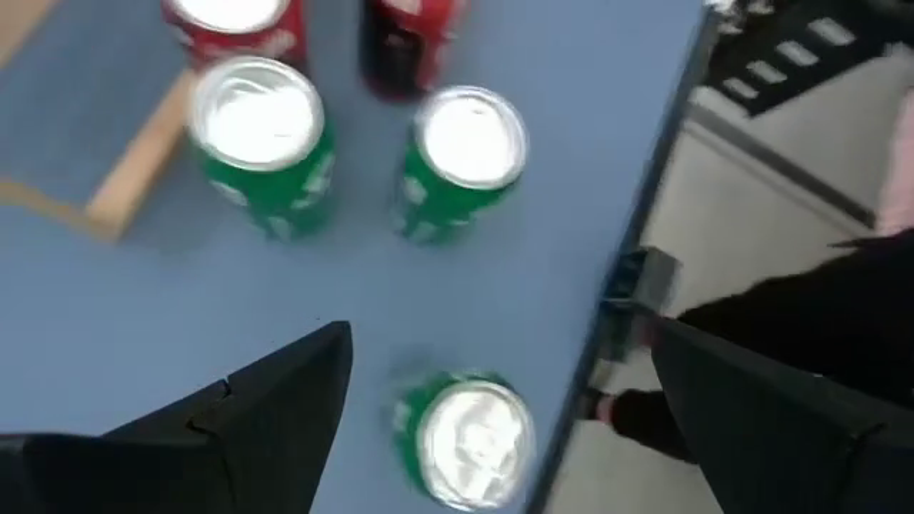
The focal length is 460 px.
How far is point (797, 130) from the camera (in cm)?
177.3
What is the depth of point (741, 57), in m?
0.629
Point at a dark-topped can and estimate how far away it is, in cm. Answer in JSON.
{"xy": [407, 26], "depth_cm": 25.8}
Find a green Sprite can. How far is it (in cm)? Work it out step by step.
Position in the image: (259, 123)
Opposite edges: (203, 167), (326, 126)
Span in pixels = sqrt((326 - 203)^2 + (167 - 126)^2) = 130 px
Real span: about 6.1 cm
Depth = focal length * real span / span in pixels = 460 * 6.1 / 130 = 21.6 cm
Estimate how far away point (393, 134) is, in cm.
35.1
